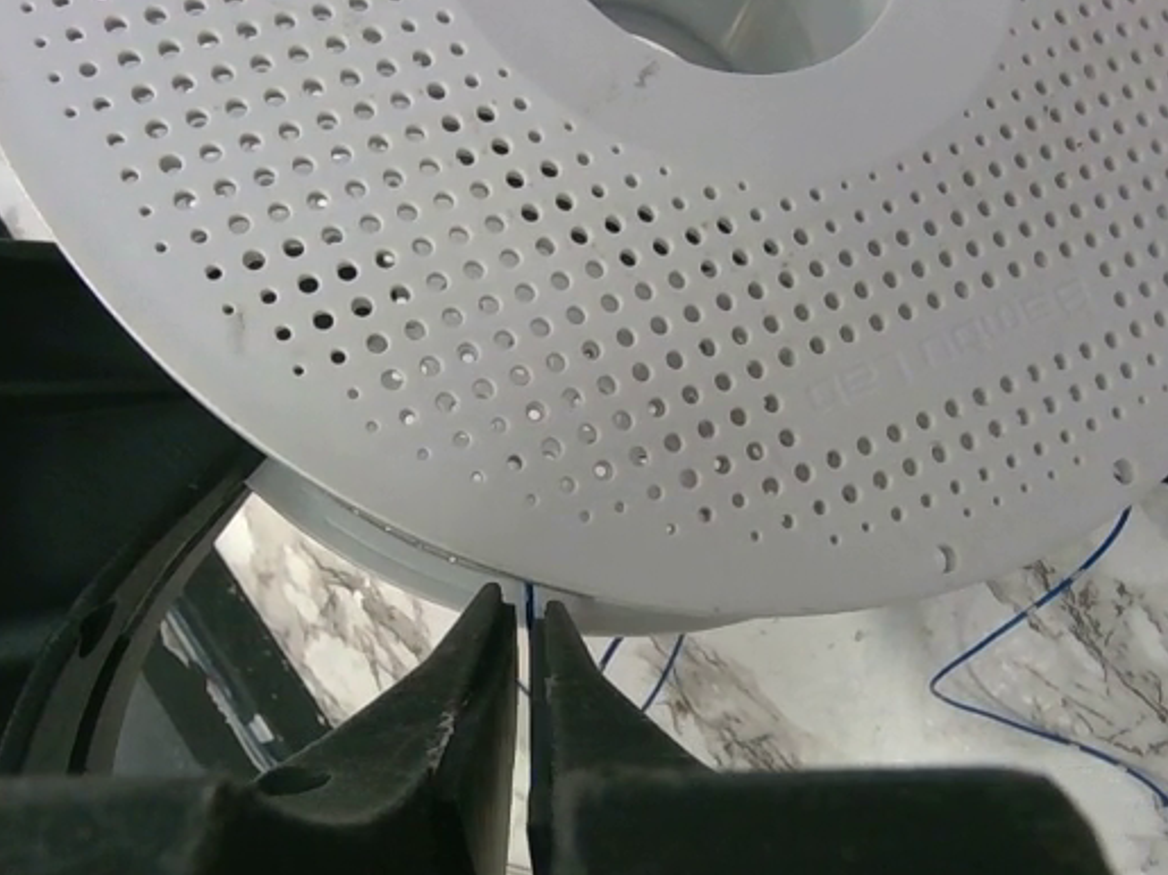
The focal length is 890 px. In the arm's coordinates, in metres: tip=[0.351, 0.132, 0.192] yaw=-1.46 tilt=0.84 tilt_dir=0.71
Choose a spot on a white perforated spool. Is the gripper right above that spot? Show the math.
White perforated spool: at (629, 325)
Going straight down, the gripper lands at: (828, 464)
Error right in the picture ≈ 0.032 m, after correcting for the viewing angle (in raw pixels, the point is left of the landing spot)
Error up in the picture ≈ 0.049 m
Picture right, in the arm's axes = (cos(yaw), sin(yaw)) = (cos(-1.46), sin(-1.46)) = (0.111, -0.994)
Picture up, in the arm's axes = (-sin(yaw), cos(yaw)) = (0.994, 0.111)
Move = error right · picture right + error up · picture up = 0.032 · (0.111, -0.994) + 0.049 · (0.994, 0.111) = (0.052, -0.026) m
Goal = tip + move = (0.351, 0.132) + (0.052, -0.026) = (0.403, 0.106) m
Distance to move = √(0.052² + (-0.026)²) = 0.058 m
Lined up (within 0.02 m)? 0.058 ≥ 0.02, so no
